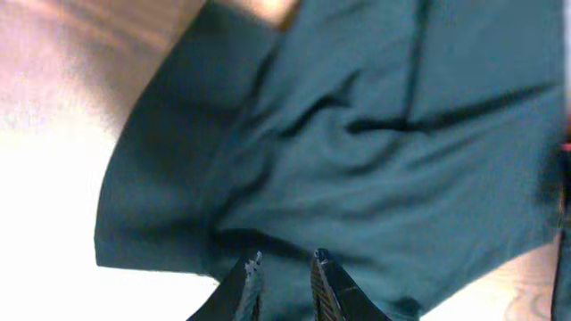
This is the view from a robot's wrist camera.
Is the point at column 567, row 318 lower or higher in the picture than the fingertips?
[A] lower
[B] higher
A
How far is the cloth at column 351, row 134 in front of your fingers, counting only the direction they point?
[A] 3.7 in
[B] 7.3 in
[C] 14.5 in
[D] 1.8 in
B
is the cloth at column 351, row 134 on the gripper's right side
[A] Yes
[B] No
A
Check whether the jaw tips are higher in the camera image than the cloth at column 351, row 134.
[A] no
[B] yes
A
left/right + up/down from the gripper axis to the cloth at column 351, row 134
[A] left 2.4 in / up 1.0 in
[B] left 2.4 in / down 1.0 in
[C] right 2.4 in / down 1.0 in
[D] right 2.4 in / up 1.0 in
C
